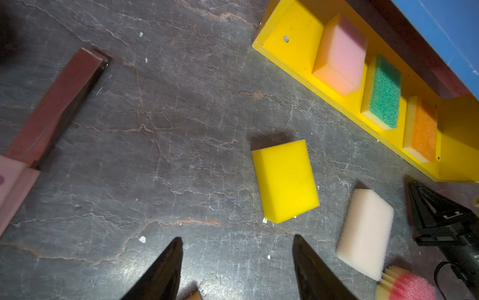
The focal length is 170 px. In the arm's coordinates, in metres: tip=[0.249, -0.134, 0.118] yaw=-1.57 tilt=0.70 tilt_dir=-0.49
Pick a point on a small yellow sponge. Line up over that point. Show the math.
Small yellow sponge: at (287, 185)
Going straight down, the gripper lands at: (200, 209)
Error right in the picture ≈ 0.100 m
Error up in the picture ≈ 0.024 m
Picture right, in the arm's axes = (cos(yaw), sin(yaw)) = (cos(-1.57), sin(-1.57)) = (0.001, -1.000)
Picture up, in the arm's axes = (-sin(yaw), cos(yaw)) = (1.000, 0.001)
Move = error right × picture right + error up × picture up = 0.100 × (0.001, -1.000) + 0.024 × (1.000, 0.001) = (0.024, -0.100) m
New position = tip + move = (0.249, -0.134) + (0.024, -0.100) = (0.273, -0.234) m
Distance to move = √(0.024² + (-0.100)²) = 0.103 m
Lined up already (within 0.02 m)? 0.103 ≥ 0.02, so no
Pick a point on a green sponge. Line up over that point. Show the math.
Green sponge: at (380, 107)
Going straight down, the gripper lands at: (200, 209)
Error right in the picture ≈ 0.300 m
Error up in the picture ≈ 0.144 m
Picture right, in the arm's axes = (cos(yaw), sin(yaw)) = (cos(-1.57), sin(-1.57)) = (0.001, -1.000)
Picture up, in the arm's axes = (-sin(yaw), cos(yaw)) = (1.000, 0.001)
Move = error right × picture right + error up × picture up = 0.300 × (0.001, -1.000) + 0.144 × (1.000, 0.001) = (0.144, -0.300) m
New position = tip + move = (0.249, -0.134) + (0.144, -0.300) = (0.393, -0.434) m
Distance to move = √(0.144² + (-0.300)²) = 0.333 m
Lined up already (within 0.02 m)? 0.333 ≥ 0.02, so no
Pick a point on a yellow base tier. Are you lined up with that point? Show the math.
Yellow base tier: at (295, 19)
Going straight down, the gripper lands at: (200, 209)
Error right in the picture ≈ 0.140 m
Error up in the picture ≈ 0.266 m
Picture right, in the arm's axes = (cos(yaw), sin(yaw)) = (cos(-1.57), sin(-1.57)) = (0.001, -1.000)
Picture up, in the arm's axes = (-sin(yaw), cos(yaw)) = (1.000, 0.001)
Move = error right × picture right + error up × picture up = 0.140 × (0.001, -1.000) + 0.266 × (1.000, 0.001) = (0.266, -0.140) m
New position = tip + move = (0.249, -0.134) + (0.266, -0.140) = (0.515, -0.274) m
Distance to move = √(0.266² + (-0.140)²) = 0.301 m
Lined up (within 0.02 m)? 0.301 ≥ 0.02, so no
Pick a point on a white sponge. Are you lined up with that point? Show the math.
White sponge: at (368, 223)
Going straight down, the gripper lands at: (200, 209)
Error right in the picture ≈ 0.252 m
Error up in the picture ≈ -0.033 m
Picture right, in the arm's axes = (cos(yaw), sin(yaw)) = (cos(-1.57), sin(-1.57)) = (0.001, -1.000)
Picture up, in the arm's axes = (-sin(yaw), cos(yaw)) = (1.000, 0.001)
Move = error right × picture right + error up × picture up = 0.252 × (0.001, -1.000) + (-0.033) × (1.000, 0.001) = (-0.033, -0.252) m
New position = tip + move = (0.249, -0.134) + (-0.033, -0.252) = (0.216, -0.386) m
Distance to move = √((-0.033)² + (-0.252)²) = 0.254 m
Lined up (within 0.02 m)? 0.254 ≥ 0.02, so no
